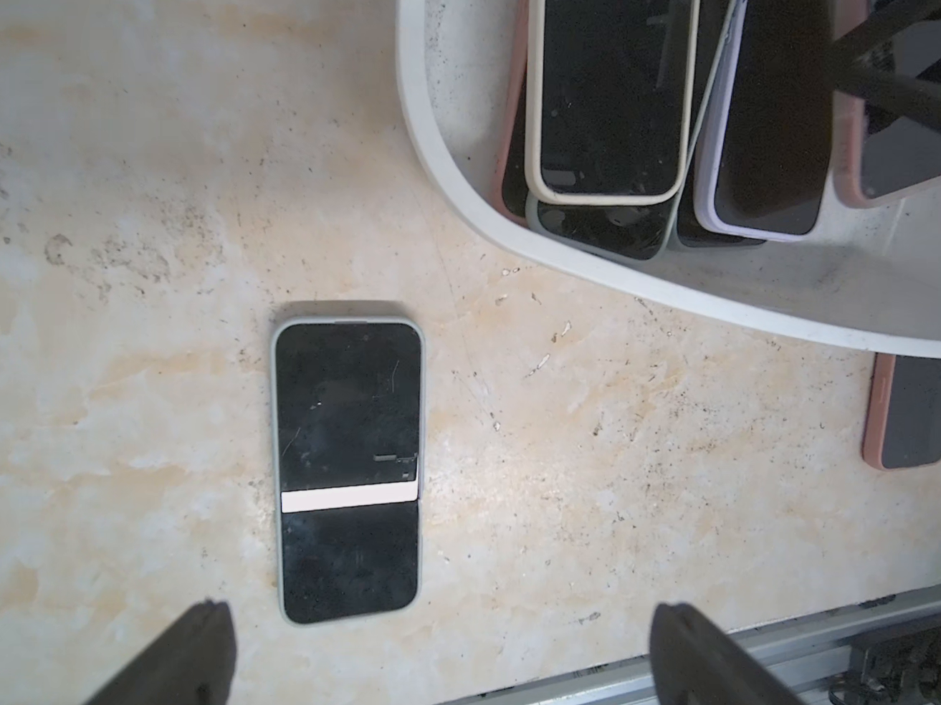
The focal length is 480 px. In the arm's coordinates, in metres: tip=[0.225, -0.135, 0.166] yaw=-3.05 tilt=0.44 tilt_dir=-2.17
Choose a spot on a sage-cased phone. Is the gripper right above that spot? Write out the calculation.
Sage-cased phone: pixel (349, 464)
Spot straight below the gripper: (338, 409)
Error right in the picture ≈ 0.005 m
Error up in the picture ≈ -0.027 m
Picture right, in the arm's axes = (cos(yaw), sin(yaw)) = (cos(-3.05), sin(-3.05)) = (-0.996, -0.091)
Picture up, in the arm's axes = (-sin(yaw), cos(yaw)) = (0.091, -0.996)
Move = error right * picture right + error up * picture up = 0.005 * (-0.996, -0.091) + (-0.027) * (0.091, -0.996) = (-0.007, 0.026) m
New position = tip + move = (0.225, -0.135) + (-0.007, 0.026) = (0.218, -0.109) m
Length of the move = sqrt((-0.007)^2 + 0.026^2) = 0.027 m
Lined up (within 0.02 m)? 0.027 >= 0.02, so no
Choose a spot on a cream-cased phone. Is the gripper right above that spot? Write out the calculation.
Cream-cased phone: pixel (613, 51)
Spot straight below the gripper: (338, 409)
Error right in the picture ≈ 0.113 m
Error up in the picture ≈ 0.148 m
Picture right, in the arm's axes = (cos(yaw), sin(yaw)) = (cos(-3.05), sin(-3.05)) = (-0.996, -0.091)
Picture up, in the arm's axes = (-sin(yaw), cos(yaw)) = (0.091, -0.996)
Move = error right * picture right + error up * picture up = 0.113 * (-0.996, -0.091) + 0.148 * (0.091, -0.996) = (-0.099, -0.158) m
New position = tip + move = (0.225, -0.135) + (-0.099, -0.158) = (0.126, -0.293) m
Length of the move = sqrt((-0.099)^2 + (-0.158)^2) = 0.186 m
Lined up (within 0.02 m)? 0.186 >= 0.02, so no
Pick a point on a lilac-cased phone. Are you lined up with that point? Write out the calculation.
Lilac-cased phone: pixel (765, 74)
Spot straight below the gripper: (338, 409)
Error right in the picture ≈ 0.194 m
Error up in the picture ≈ 0.148 m
Picture right, in the arm's axes = (cos(yaw), sin(yaw)) = (cos(-3.05), sin(-3.05)) = (-0.996, -0.091)
Picture up, in the arm's axes = (-sin(yaw), cos(yaw)) = (0.091, -0.996)
Move = error right * picture right + error up * picture up = 0.194 * (-0.996, -0.091) + 0.148 * (0.091, -0.996) = (-0.180, -0.165) m
New position = tip + move = (0.225, -0.135) + (-0.180, -0.165) = (0.045, -0.300) m
Length of the move = sqrt((-0.180)^2 + (-0.165)^2) = 0.244 m
Lined up (within 0.02 m)? 0.244 >= 0.02, so no
